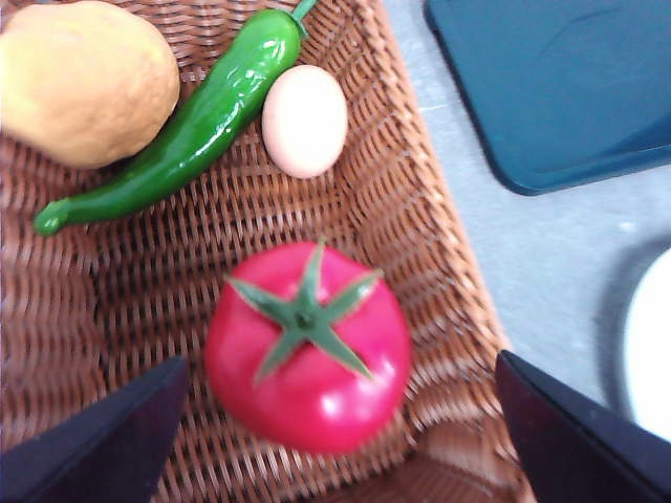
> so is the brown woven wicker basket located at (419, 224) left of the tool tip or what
no
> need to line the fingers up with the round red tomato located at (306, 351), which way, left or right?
left
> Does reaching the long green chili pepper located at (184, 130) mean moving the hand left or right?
left
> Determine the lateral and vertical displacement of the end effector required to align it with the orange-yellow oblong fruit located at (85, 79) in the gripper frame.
left 10.1 centimetres and up 6.9 centimetres
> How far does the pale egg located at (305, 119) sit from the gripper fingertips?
14.6 centimetres
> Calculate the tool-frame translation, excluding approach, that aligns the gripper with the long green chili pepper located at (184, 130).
left 7.9 centimetres and up 4.5 centimetres
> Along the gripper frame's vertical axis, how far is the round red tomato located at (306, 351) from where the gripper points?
down 2.0 centimetres
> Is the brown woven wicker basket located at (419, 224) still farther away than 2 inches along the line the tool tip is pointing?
yes
